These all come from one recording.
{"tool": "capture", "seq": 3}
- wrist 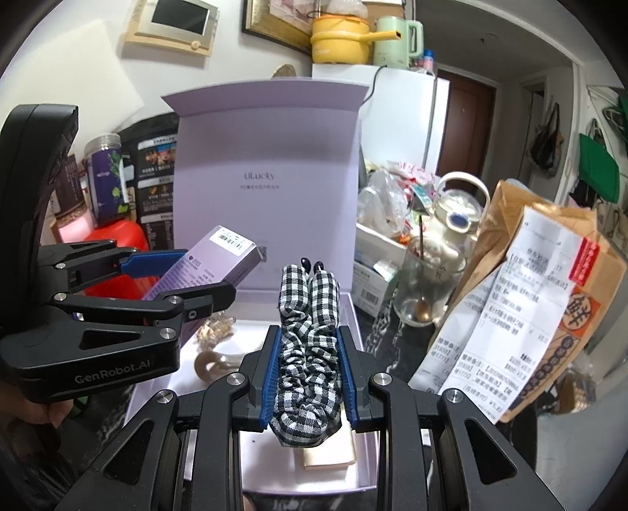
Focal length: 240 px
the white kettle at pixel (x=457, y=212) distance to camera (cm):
30.6
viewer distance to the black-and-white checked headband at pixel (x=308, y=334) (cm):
10.9
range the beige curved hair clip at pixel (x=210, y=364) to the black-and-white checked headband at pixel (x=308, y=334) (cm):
16.4
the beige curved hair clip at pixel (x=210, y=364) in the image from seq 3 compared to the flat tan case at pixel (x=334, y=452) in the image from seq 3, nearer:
flat tan case
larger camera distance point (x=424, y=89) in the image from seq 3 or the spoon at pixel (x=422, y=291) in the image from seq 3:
point (x=424, y=89) in the image from seq 3
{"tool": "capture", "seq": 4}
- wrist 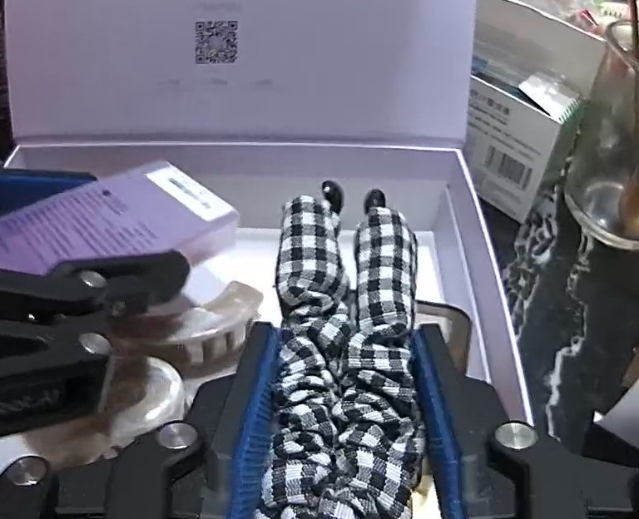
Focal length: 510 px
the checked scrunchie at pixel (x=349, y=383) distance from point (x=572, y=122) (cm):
19.8
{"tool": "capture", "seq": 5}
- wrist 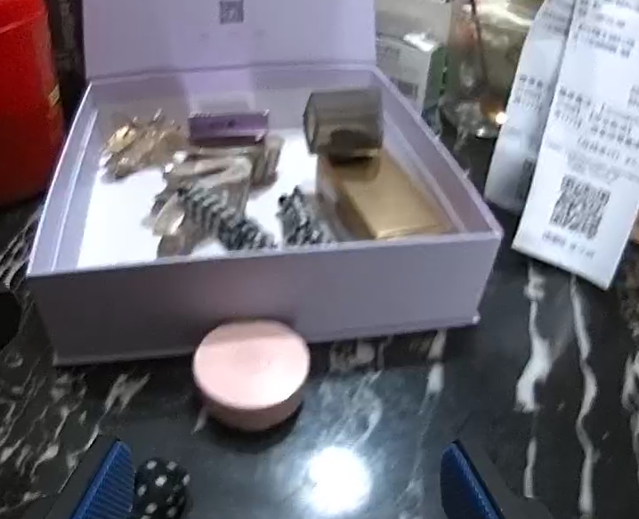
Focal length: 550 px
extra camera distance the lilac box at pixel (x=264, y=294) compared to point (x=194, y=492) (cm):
4.1
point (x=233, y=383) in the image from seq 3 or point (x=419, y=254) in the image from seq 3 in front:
point (x=233, y=383) in the image from seq 3
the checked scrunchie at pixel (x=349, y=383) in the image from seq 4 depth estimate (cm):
10.9
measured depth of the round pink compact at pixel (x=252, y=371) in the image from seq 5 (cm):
22.7
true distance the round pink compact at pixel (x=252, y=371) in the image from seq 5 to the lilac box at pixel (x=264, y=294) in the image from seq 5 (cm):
3.6
